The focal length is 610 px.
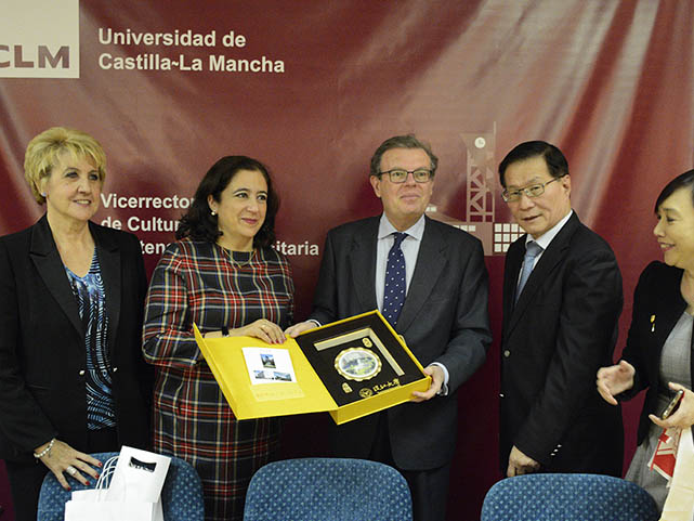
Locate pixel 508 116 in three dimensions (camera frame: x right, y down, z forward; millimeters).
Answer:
(787, -702, 2948)

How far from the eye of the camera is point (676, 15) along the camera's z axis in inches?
112

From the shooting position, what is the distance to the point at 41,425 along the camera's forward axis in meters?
2.15

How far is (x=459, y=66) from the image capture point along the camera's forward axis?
294cm

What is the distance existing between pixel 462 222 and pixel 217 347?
1462 millimetres

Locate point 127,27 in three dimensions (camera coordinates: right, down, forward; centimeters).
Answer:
(-104, -111, 290)

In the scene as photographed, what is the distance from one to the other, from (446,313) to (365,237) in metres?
0.45

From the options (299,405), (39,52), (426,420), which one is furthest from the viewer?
(39,52)

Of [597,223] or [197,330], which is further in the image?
[597,223]

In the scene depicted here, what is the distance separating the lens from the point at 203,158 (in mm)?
2983

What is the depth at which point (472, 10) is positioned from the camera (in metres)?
2.93

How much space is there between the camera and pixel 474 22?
2.93m

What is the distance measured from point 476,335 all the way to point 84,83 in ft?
7.09

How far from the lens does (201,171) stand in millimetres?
2989

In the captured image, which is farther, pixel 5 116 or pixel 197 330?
pixel 5 116

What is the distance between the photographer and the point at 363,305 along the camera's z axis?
238 centimetres

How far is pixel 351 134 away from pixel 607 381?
5.40 feet

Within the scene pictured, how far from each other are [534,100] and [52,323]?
233cm

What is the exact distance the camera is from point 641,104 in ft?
9.52

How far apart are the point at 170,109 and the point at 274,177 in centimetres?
59

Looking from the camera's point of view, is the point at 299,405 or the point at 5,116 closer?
the point at 299,405

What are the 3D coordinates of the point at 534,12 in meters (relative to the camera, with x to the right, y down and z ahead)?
(0.91, -1.20, 2.92)

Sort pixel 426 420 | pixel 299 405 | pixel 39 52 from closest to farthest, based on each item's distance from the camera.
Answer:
pixel 299 405 < pixel 426 420 < pixel 39 52
